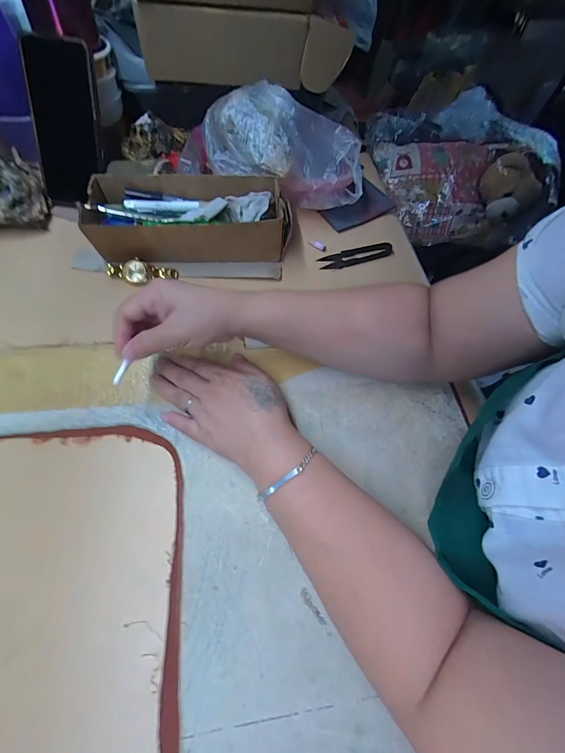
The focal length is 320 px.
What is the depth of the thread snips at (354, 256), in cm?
42.1
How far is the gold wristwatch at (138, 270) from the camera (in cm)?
37.8
